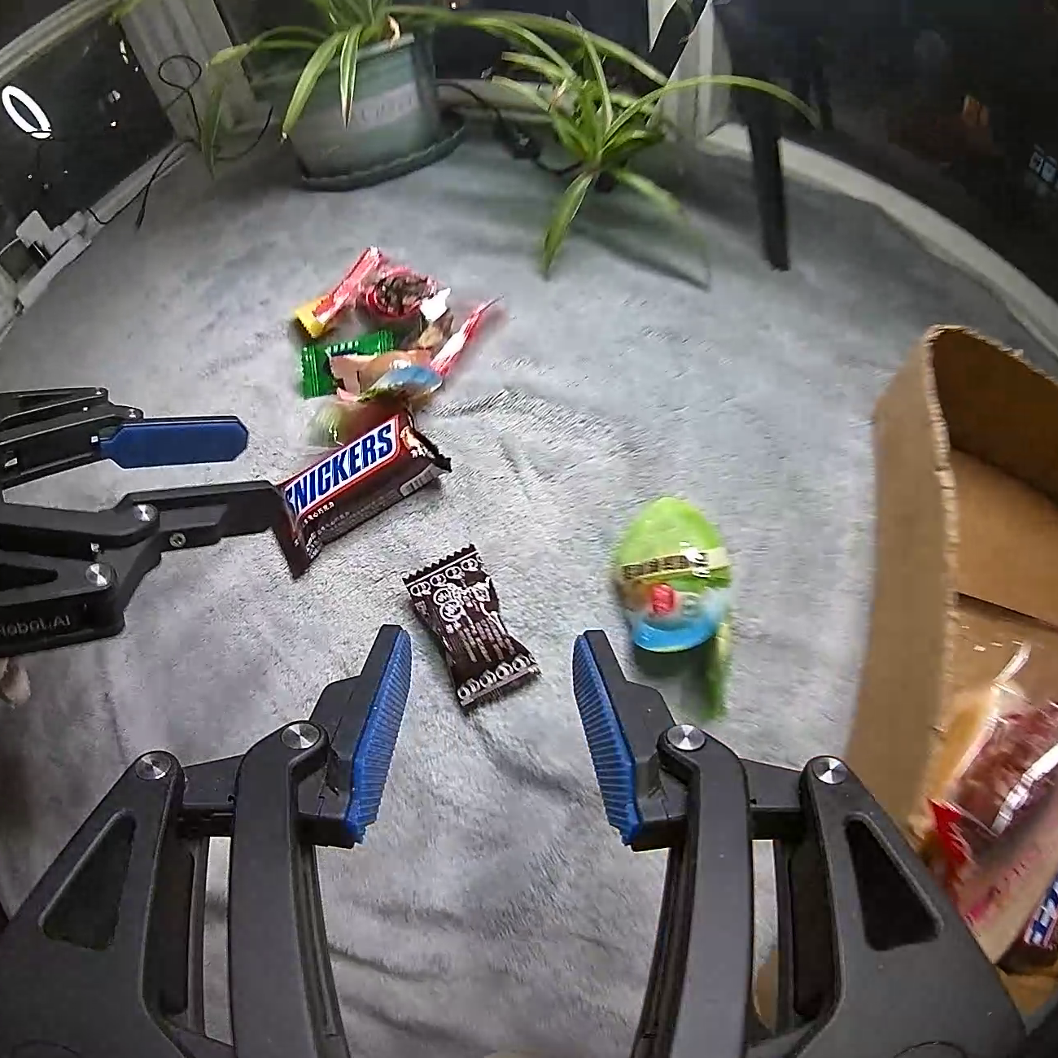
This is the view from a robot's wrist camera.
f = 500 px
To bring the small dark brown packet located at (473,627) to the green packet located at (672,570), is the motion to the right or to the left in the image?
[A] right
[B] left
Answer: [A]
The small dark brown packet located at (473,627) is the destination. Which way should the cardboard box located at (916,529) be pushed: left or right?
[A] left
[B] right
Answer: [A]
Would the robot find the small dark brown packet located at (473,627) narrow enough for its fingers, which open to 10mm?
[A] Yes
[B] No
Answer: [B]
